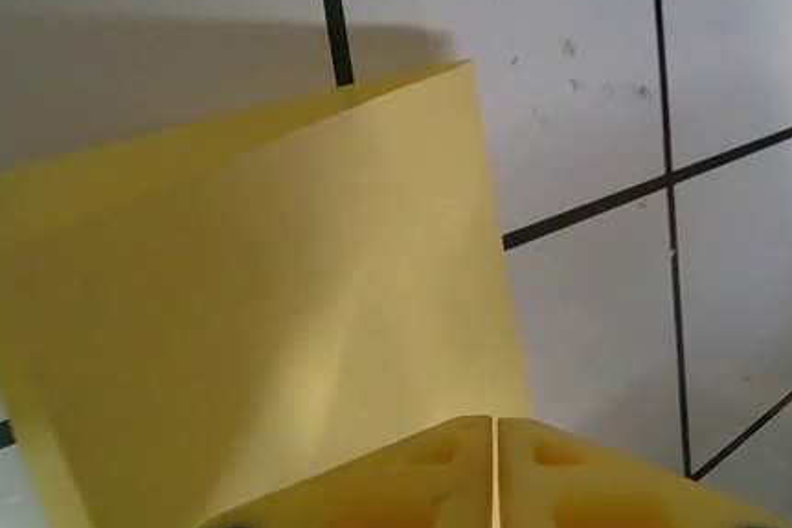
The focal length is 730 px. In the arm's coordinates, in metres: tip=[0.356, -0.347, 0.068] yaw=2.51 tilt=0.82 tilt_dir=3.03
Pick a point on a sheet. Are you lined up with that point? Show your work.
Sheet: at (248, 330)
Spot straight below the gripper: (303, 358)
Error right in the image ≈ -0.010 m
Error up in the image ≈ 0.007 m
Image right, in the arm's axes = (cos(yaw), sin(yaw)) = (cos(2.51), sin(2.51)) = (-0.807, 0.590)
Image up, in the arm's axes = (-sin(yaw), cos(yaw)) = (-0.590, -0.807)
Move = error right × image right + error up × image up = -0.010 × (-0.807, 0.590) + 0.007 × (-0.590, -0.807) = (0.004, -0.012) m
Goal = tip + move = (0.356, -0.347) + (0.004, -0.012) = (0.360, -0.359) m
Length of the move = √(0.004² + (-0.012)²) = 0.013 m
Lined up (within 0.02 m)? 0.013 < 0.02, so yes
